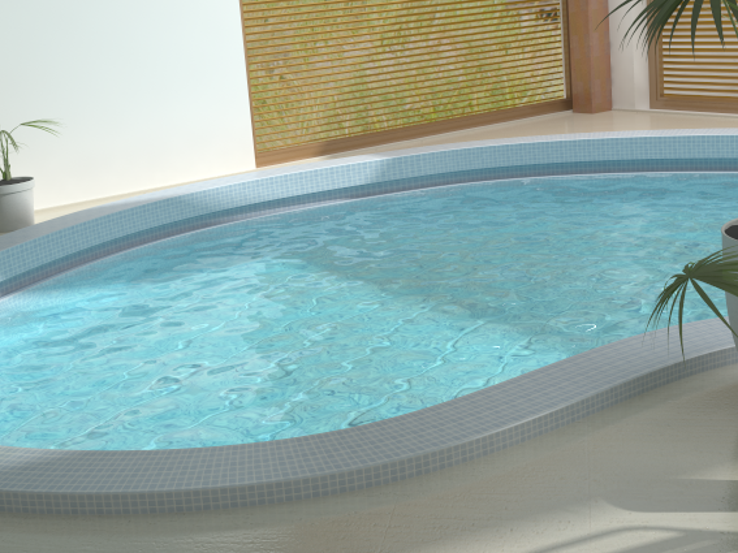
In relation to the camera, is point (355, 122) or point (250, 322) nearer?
point (250, 322)

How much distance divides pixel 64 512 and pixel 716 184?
710 centimetres

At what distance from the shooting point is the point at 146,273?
8.19m

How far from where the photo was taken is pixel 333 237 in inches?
348

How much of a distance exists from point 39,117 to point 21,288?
74.3 inches

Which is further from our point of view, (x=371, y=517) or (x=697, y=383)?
(x=697, y=383)

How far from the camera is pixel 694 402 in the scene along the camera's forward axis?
4.48m

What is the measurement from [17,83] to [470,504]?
21.8 ft

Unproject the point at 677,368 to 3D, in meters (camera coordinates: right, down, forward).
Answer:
(1.23, 0.37, 4.70)

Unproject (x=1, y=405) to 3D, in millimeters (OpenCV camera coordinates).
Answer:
(-1846, 648, 5771)

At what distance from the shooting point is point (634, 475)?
3.91 meters

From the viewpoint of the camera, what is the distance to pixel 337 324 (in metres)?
6.66

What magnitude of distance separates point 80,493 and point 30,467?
0.34 metres

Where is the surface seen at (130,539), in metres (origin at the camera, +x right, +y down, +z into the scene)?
(-0.76, 0.84, 3.72)

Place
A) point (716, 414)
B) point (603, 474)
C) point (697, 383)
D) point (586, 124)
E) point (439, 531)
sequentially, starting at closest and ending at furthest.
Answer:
point (439, 531), point (603, 474), point (716, 414), point (697, 383), point (586, 124)

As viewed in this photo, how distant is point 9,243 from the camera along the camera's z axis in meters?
7.92

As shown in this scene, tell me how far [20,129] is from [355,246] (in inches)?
119

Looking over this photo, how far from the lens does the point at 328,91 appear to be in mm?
17945

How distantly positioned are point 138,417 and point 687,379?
8.19ft

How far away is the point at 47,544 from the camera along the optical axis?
3.72 meters

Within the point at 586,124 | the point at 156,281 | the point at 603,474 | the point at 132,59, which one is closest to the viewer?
the point at 603,474

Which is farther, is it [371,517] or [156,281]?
[156,281]

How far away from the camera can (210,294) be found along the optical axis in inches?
296
